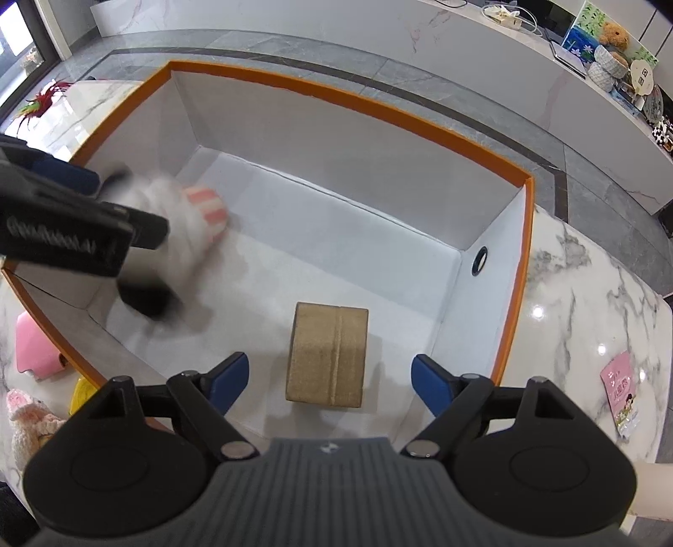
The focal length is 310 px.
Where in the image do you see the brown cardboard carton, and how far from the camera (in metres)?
(328,354), 0.199 metres

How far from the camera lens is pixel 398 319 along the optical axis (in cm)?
27.2

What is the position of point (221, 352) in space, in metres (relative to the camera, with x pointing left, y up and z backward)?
(0.095, -0.059, -0.254)

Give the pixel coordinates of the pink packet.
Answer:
[623, 391]

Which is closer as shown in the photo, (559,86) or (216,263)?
(216,263)

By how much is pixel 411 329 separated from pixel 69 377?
0.339 metres

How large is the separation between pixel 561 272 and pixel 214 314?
0.381m

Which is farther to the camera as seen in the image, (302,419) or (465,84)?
(465,84)

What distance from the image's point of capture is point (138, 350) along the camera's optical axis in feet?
0.815

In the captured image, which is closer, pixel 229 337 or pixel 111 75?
pixel 229 337

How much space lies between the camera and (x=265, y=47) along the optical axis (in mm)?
1084

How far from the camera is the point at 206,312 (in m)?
0.265

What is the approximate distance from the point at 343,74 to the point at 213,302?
3.687 ft

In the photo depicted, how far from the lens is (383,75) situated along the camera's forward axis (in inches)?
40.50

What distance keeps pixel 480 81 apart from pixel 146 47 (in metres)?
1.727

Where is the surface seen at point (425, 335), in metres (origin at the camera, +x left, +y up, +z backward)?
(-0.083, -0.047, -0.268)

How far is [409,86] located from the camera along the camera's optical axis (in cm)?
101.2

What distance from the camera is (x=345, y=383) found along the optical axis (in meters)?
0.192

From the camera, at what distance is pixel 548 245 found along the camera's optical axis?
1.029 feet
